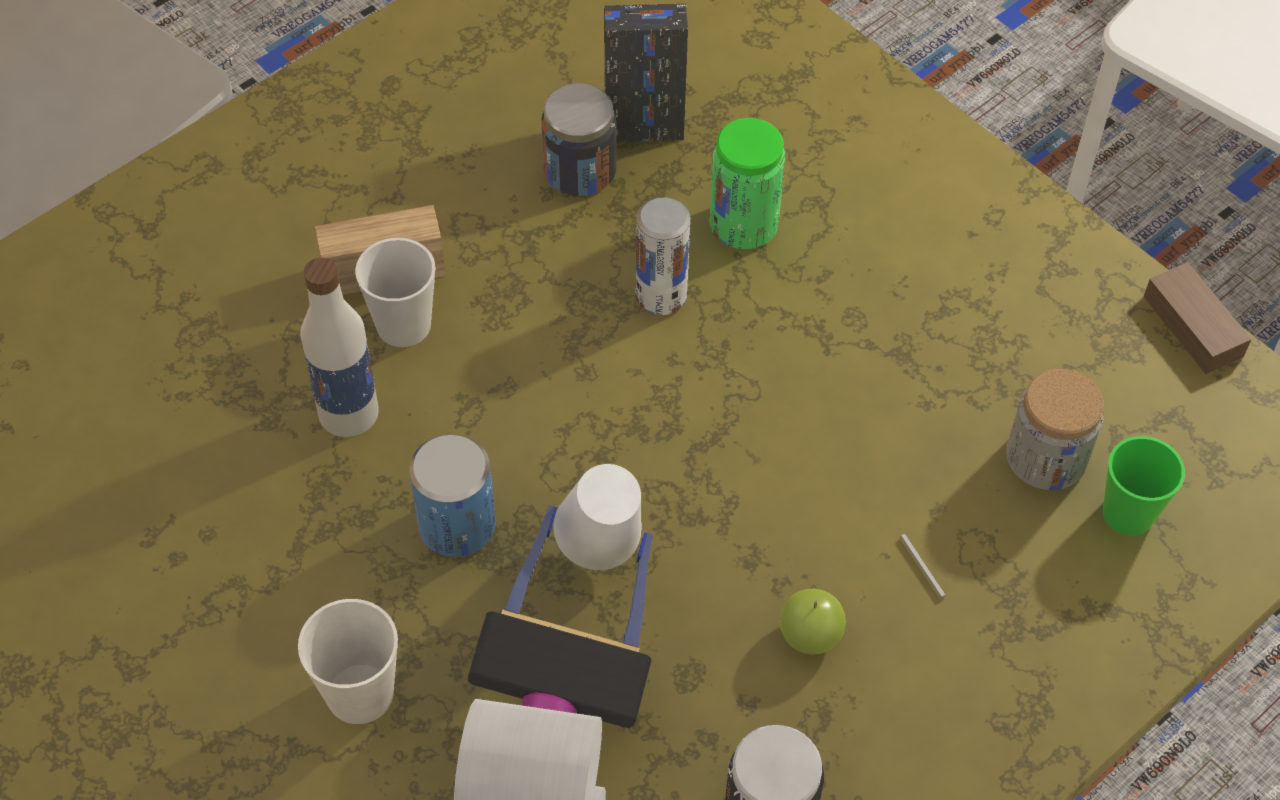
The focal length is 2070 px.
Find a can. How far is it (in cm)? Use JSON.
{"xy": [453, 495], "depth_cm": 187.7}
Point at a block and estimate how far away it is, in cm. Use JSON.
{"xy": [1197, 318], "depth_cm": 209.2}
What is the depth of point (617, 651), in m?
1.827
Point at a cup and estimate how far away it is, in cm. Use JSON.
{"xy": [351, 657], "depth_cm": 188.8}
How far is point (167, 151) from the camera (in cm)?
224.5
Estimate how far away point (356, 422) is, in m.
2.025
